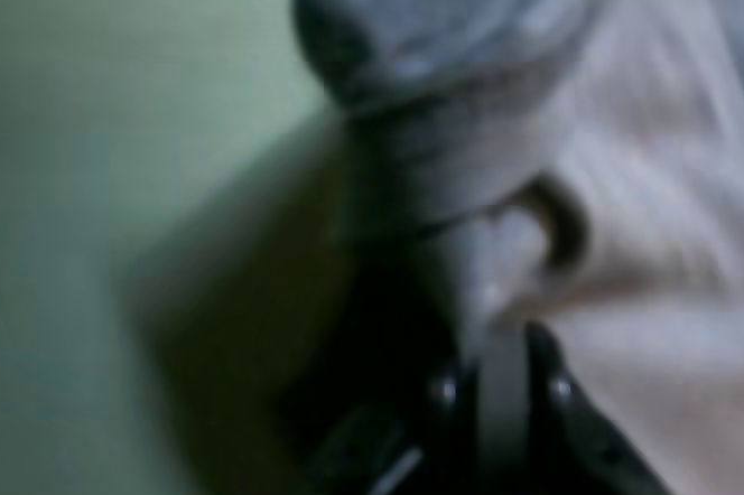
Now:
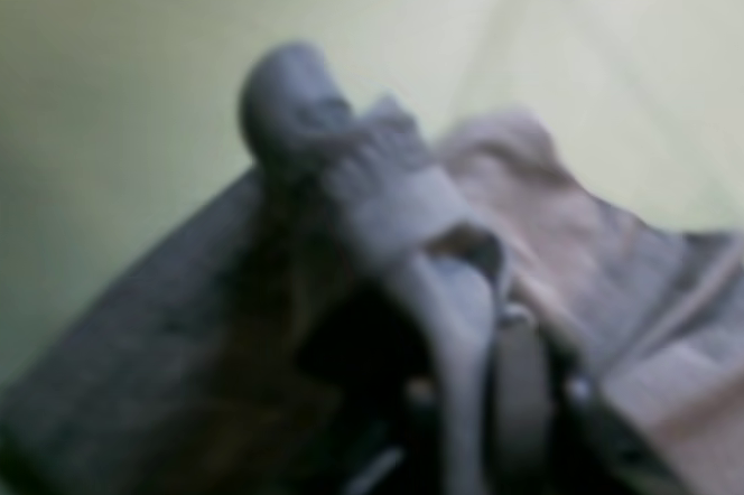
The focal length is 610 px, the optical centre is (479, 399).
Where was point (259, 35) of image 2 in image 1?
out of view
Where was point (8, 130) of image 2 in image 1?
out of view
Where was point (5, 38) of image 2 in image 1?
out of view
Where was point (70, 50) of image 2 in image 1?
out of view
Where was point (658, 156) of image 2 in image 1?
out of view
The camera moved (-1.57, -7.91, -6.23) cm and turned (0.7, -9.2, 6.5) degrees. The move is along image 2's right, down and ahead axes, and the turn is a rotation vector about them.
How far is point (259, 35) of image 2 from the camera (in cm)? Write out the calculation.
Same point in image 1: out of view, so can't triangulate
Depth by eye: about 21.4 cm
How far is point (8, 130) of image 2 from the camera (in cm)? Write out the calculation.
Same point in image 1: out of view, so can't triangulate
Depth by eye: about 17.5 cm
